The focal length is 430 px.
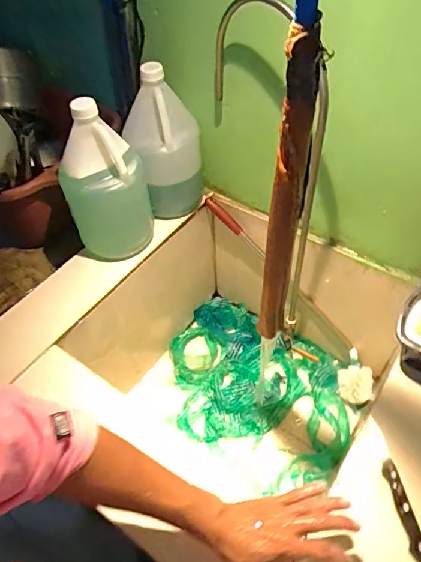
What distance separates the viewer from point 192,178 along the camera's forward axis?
899mm

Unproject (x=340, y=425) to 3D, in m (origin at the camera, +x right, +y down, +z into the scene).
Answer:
(0.302, 0.334, 1.007)

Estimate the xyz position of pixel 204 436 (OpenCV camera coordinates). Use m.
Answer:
(-0.013, 0.365, 1.018)

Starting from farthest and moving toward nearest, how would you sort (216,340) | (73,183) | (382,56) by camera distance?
(216,340)
(73,183)
(382,56)

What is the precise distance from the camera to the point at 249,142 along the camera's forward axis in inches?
37.68

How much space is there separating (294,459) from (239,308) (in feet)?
1.369

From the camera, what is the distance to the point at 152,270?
1.051 m

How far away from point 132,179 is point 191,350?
54.2 centimetres

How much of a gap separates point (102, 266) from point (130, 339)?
319mm

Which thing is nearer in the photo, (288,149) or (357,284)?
(288,149)

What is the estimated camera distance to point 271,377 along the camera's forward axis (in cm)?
109.6

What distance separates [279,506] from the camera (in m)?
0.524

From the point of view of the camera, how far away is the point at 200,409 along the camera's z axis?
1058 millimetres

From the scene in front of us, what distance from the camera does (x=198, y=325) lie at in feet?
3.973

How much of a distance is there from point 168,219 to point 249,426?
514mm

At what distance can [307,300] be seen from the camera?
1006 millimetres

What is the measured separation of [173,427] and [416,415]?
1.788 ft

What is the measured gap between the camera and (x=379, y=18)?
56.3cm

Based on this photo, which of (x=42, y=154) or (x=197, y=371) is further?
(x=197, y=371)

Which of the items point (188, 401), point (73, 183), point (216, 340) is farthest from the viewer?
point (216, 340)

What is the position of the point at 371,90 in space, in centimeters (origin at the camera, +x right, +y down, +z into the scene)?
(24.0, -28.4, 64.8)

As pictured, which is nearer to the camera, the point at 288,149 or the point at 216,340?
the point at 288,149

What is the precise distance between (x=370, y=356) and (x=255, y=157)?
56.5cm
